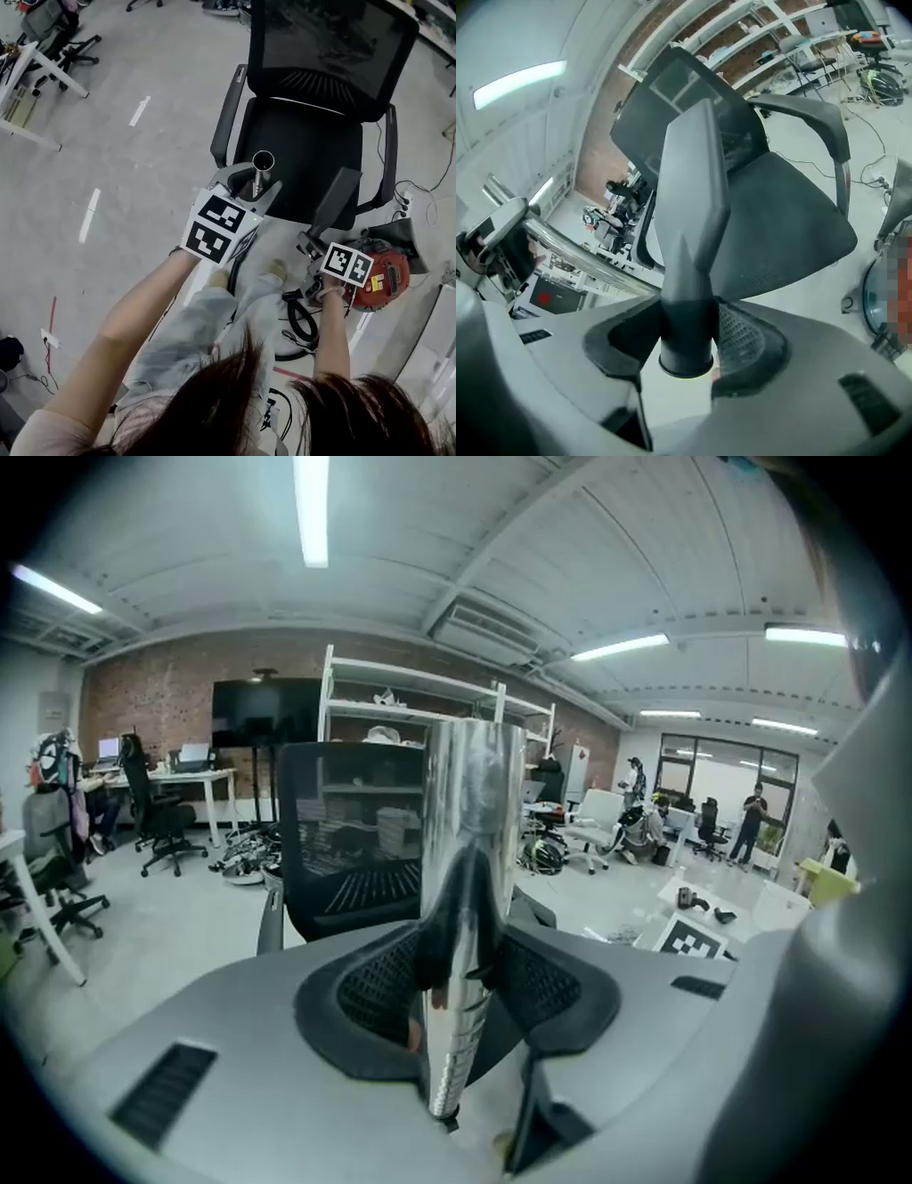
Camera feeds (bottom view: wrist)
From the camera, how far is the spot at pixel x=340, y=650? ~2.24 m
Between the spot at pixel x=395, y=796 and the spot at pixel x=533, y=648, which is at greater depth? The spot at pixel x=533, y=648
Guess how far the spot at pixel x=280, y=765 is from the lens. ~0.44 m
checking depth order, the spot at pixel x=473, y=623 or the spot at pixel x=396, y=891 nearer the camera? The spot at pixel x=396, y=891
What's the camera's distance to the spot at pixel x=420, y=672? ~2.16 m
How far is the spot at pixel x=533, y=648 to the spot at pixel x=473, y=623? ~1.01 m
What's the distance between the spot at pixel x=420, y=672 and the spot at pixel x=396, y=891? ~2.43 m
